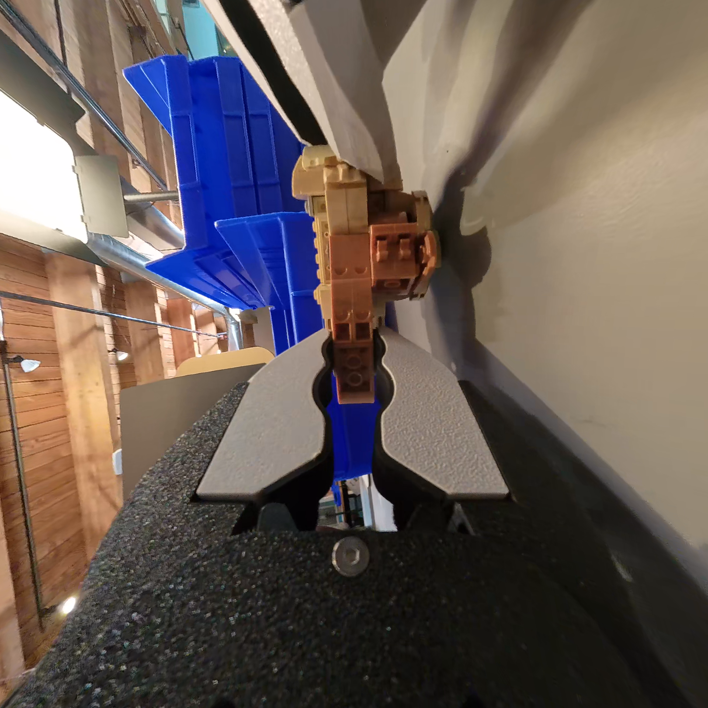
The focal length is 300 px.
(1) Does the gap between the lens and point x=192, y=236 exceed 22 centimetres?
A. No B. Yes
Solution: B
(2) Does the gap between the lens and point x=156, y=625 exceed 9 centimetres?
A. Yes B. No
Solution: B
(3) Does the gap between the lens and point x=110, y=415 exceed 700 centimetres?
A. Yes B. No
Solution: B
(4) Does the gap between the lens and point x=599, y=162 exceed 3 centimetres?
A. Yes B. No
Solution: A
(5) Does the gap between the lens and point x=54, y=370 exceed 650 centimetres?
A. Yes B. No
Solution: B
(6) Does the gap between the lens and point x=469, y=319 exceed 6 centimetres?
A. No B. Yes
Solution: B
